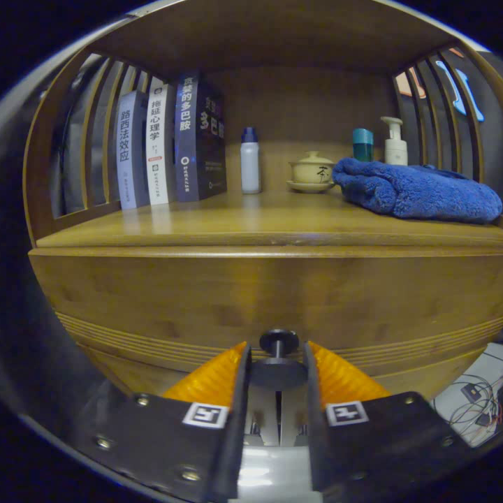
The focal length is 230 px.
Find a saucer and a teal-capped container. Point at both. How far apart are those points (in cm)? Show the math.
Saucer: at (307, 187), depth ≈ 35.5 cm
Teal-capped container: at (362, 137), depth ≈ 33.1 cm
Offset in the image plane ≈ 15.5 cm
Depth offset = 35.5 - 33.1 = 2.4 cm
Total distance = √(offset in the image plane² + depth offset²) = √(15.5² + 2.4²) = 15.7 cm
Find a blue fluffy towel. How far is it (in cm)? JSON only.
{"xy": [400, 191], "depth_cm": 16.5}
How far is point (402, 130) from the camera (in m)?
0.358
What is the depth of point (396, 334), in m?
0.151
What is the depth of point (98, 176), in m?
0.244
